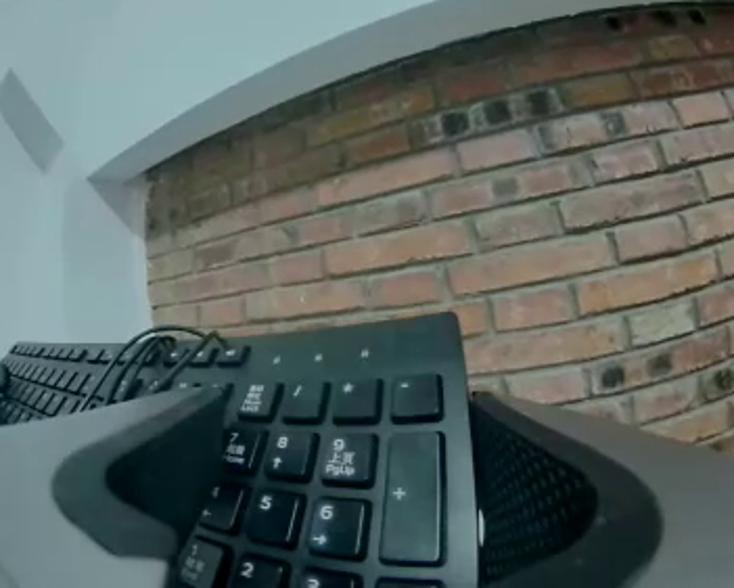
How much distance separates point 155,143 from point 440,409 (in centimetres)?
66.1

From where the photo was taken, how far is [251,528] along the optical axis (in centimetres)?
7.7

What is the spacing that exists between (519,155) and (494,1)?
21.8cm

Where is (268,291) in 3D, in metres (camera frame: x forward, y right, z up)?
(0.549, -0.174, 0.001)

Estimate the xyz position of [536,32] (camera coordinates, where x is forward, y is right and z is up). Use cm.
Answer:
(37.6, 28.4, 40.9)

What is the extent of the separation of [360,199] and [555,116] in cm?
32.7

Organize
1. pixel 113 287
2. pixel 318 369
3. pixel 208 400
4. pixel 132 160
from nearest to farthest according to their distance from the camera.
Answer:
1. pixel 208 400
2. pixel 318 369
3. pixel 132 160
4. pixel 113 287

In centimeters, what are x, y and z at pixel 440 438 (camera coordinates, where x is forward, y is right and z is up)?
(8.5, 2.0, -4.0)

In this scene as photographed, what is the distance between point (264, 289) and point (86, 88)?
0.609 metres

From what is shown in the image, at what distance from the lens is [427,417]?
0.089 metres

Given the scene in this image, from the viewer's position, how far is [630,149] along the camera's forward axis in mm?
356

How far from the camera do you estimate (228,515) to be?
0.078m

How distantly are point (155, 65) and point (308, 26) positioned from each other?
0.315m

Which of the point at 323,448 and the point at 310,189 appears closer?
the point at 323,448

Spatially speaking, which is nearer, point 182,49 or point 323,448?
point 323,448

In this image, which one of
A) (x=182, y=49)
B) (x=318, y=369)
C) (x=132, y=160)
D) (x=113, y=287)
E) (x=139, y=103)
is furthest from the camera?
(x=113, y=287)

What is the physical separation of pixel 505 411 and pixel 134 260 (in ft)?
2.686

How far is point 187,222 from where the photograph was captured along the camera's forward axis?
2.012 feet

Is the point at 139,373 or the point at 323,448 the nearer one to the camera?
the point at 323,448

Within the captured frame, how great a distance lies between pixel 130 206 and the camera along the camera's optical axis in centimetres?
63.1

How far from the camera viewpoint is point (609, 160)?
0.369m

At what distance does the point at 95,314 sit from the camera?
1.798ft

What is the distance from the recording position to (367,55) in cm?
38.6
